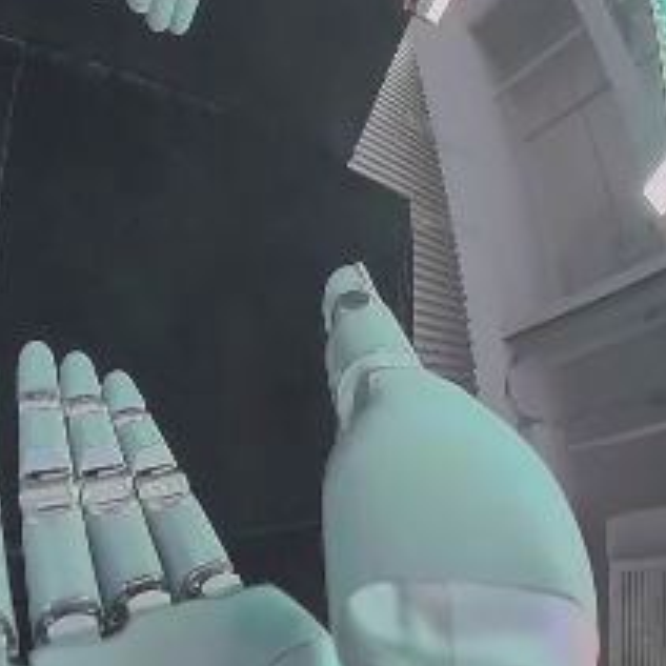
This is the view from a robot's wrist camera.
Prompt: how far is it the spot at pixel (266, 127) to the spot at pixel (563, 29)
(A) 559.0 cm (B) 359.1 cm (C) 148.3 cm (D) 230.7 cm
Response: (D) 230.7 cm

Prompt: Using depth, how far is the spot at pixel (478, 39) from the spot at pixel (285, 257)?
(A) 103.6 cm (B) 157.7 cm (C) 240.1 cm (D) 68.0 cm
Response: (C) 240.1 cm

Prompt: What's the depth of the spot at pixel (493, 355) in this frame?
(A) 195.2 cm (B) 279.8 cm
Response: (A) 195.2 cm

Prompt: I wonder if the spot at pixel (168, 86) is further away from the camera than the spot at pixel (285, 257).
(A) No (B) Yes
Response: (A) No

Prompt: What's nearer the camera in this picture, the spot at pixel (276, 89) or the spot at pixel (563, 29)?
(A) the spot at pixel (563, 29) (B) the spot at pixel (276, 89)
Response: (B) the spot at pixel (276, 89)

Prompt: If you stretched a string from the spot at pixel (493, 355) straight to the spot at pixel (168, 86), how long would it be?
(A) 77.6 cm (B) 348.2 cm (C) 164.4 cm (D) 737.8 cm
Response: (C) 164.4 cm

